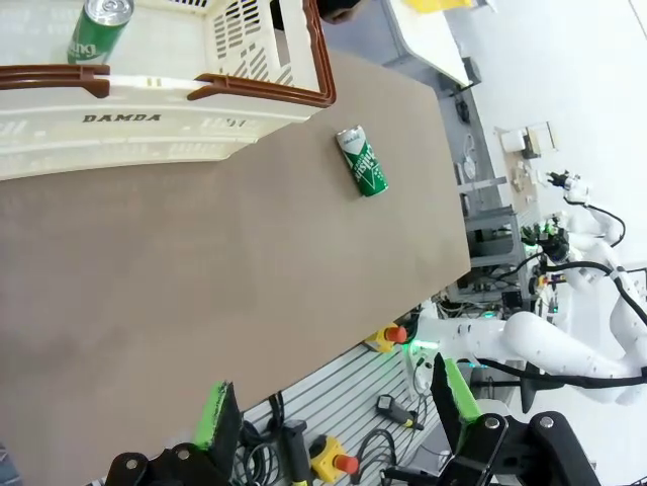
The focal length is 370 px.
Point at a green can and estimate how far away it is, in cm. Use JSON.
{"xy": [363, 161], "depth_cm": 71.6}
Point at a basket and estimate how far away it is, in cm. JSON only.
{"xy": [153, 122], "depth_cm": 28.8}
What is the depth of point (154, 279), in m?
0.425
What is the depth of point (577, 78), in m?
2.859
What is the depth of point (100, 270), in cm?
37.1
